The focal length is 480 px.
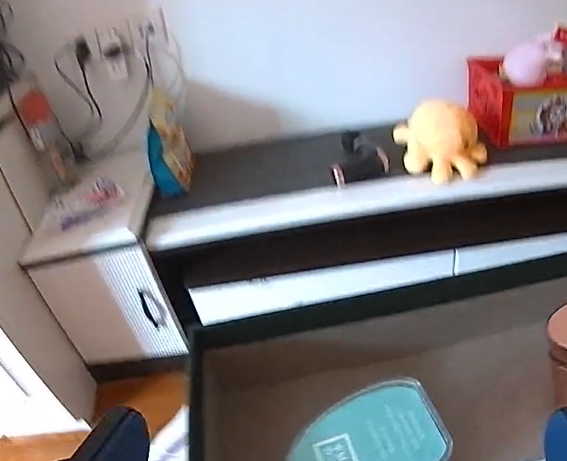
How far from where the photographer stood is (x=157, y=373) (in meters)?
1.178

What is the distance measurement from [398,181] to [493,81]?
0.347 metres

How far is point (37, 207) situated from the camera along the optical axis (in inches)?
41.52

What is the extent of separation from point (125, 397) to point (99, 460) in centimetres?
118.4

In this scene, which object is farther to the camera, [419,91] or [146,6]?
[419,91]

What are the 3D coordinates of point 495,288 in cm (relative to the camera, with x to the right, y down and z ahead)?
(11.3, 3.0, 24.0)

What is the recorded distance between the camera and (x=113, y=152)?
121.4 centimetres

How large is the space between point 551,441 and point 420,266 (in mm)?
954

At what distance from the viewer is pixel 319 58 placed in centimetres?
113.8

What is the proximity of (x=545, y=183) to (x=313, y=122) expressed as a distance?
0.600m

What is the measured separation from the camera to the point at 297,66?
1150 millimetres

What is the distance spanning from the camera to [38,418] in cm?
103.2

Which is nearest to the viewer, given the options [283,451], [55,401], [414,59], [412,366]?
[283,451]

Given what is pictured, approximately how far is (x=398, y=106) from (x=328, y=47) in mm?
248

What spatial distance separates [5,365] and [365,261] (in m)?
0.829

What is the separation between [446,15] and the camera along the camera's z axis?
3.532 feet

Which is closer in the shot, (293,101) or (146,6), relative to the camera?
(146,6)

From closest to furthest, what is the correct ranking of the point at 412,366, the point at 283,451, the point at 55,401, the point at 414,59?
1. the point at 283,451
2. the point at 412,366
3. the point at 55,401
4. the point at 414,59

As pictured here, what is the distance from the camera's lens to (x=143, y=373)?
1.178 meters

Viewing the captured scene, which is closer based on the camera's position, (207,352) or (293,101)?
(207,352)

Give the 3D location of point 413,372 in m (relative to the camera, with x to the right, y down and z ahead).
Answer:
(0.071, 0.078, 0.251)

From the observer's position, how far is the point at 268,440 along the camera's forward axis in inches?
9.11

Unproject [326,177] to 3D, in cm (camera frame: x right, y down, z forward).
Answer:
(9.2, -11.5, 103.7)
